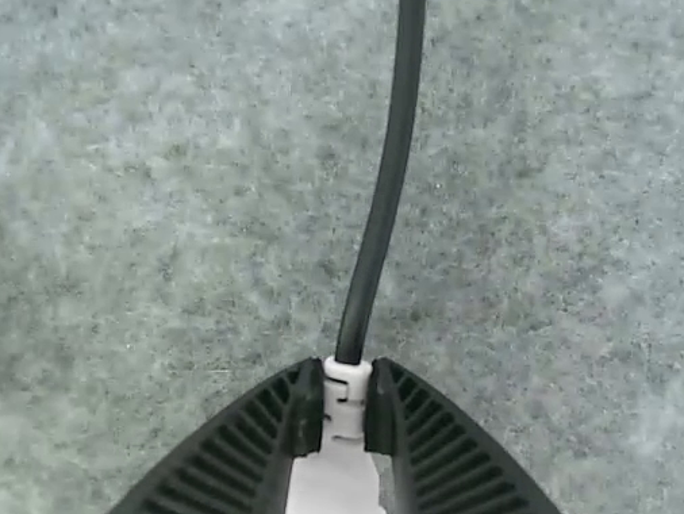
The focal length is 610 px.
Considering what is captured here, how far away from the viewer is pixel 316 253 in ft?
0.607

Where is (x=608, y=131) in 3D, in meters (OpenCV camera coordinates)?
(0.084, -0.039, 0.189)

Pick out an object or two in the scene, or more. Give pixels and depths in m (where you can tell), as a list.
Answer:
- grey mat [644,226]: 0.183 m
- black cord [394,158]
- white plug [334,498]: 0.127 m

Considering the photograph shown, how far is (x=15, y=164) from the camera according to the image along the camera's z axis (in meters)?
0.192

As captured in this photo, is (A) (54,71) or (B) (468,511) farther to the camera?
(A) (54,71)

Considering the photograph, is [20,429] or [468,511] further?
[20,429]

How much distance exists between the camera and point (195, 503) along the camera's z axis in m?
0.088

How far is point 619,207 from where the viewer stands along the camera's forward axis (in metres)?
0.185

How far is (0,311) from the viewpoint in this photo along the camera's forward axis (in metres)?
0.186

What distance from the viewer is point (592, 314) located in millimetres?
179

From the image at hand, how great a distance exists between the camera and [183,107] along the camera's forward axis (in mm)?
193

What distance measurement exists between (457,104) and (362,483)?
11.9cm

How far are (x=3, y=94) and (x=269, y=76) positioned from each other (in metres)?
0.081

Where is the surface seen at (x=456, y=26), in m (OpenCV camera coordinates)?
(0.036, -0.073, 0.194)

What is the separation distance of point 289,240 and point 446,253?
0.048 meters

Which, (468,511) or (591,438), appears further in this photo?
(591,438)

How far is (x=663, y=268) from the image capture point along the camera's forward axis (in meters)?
0.181

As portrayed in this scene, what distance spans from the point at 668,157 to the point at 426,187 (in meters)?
0.077
